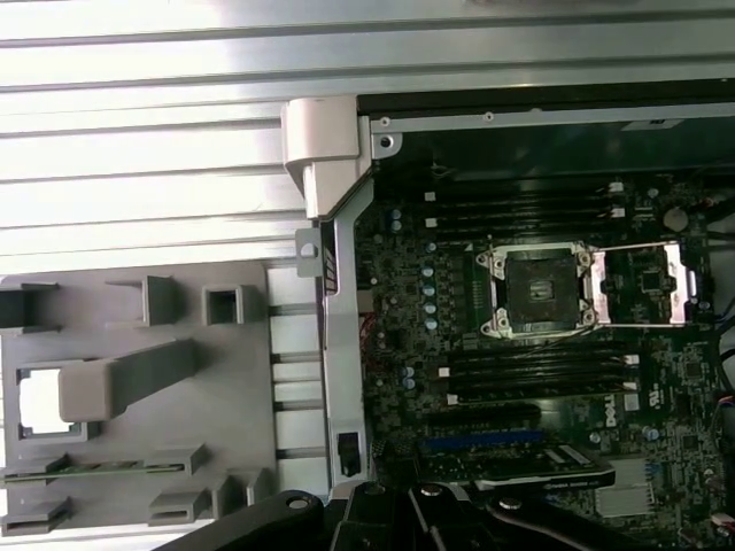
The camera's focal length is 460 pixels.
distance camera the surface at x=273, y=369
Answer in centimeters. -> 37.9
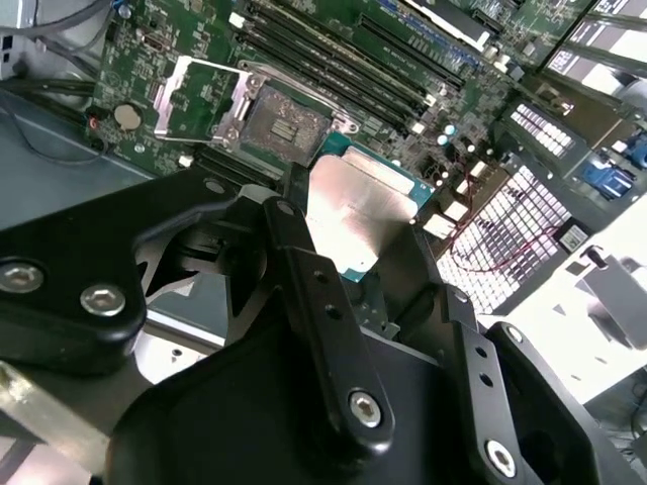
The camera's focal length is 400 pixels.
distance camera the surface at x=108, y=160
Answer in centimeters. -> 33.1
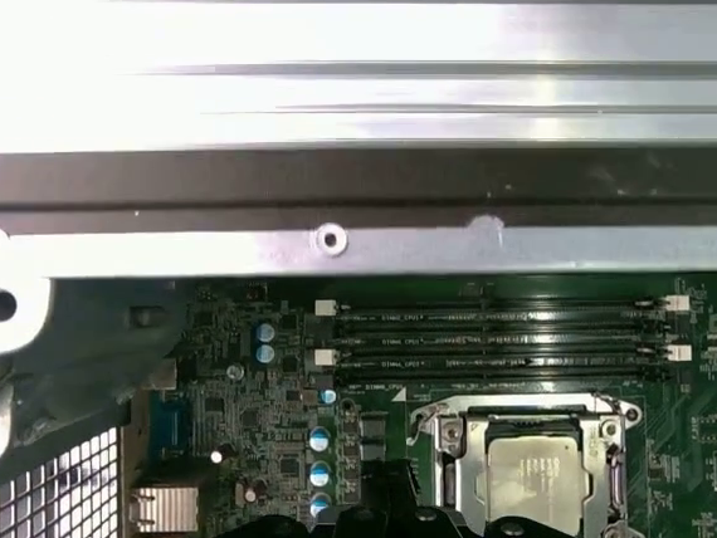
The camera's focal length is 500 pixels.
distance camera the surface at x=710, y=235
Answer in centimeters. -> 7.4
